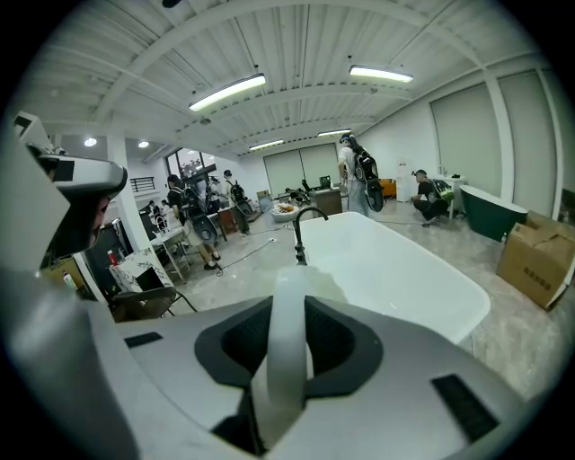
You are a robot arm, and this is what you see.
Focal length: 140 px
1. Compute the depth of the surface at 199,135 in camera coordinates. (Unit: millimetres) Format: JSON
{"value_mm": 2614}
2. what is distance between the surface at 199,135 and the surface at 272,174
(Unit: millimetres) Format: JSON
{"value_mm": 3247}
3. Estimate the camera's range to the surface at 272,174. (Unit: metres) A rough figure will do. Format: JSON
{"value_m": 5.46}
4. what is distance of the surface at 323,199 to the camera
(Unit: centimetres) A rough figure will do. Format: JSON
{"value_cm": 231}
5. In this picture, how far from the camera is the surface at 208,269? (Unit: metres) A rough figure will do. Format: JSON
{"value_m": 2.06}
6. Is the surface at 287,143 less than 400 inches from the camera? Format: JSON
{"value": true}
